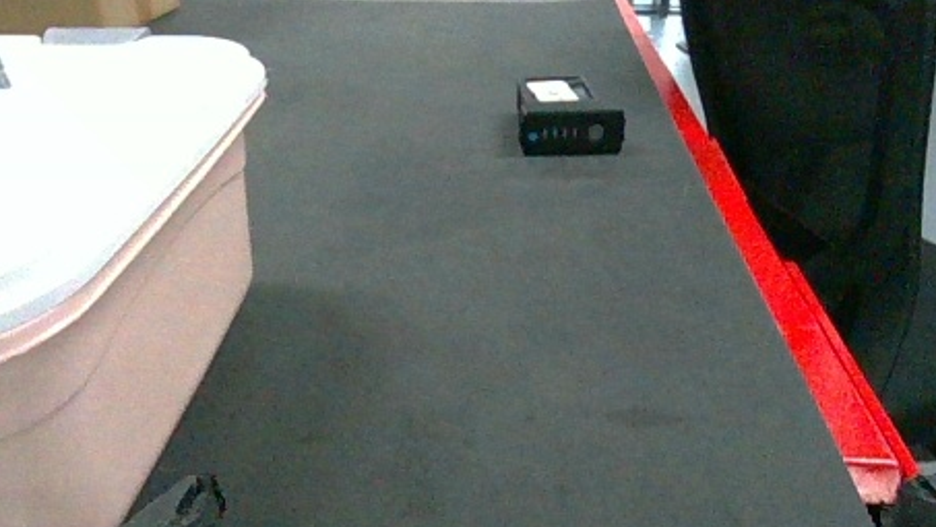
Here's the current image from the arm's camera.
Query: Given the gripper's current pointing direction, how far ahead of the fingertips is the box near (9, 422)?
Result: 6 inches
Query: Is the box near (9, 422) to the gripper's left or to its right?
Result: left
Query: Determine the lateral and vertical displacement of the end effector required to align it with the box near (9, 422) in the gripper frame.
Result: 7 inches to the left / 4 inches down
